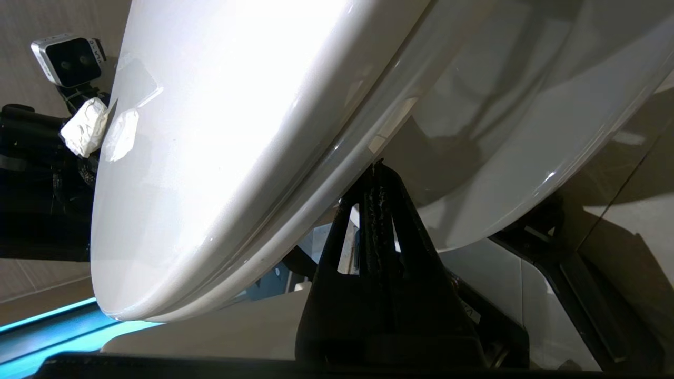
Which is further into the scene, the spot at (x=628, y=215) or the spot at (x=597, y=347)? The spot at (x=628, y=215).
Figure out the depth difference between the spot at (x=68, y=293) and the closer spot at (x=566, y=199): Roughly 5.4 in.
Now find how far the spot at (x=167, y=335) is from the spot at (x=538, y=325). Roughly 16.9 in.
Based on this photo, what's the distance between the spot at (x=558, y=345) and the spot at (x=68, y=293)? Roughly 37.1 in.
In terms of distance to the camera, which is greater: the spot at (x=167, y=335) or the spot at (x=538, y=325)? The spot at (x=538, y=325).
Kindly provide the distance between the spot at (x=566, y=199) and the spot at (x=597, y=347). Roughly 12.0 in.
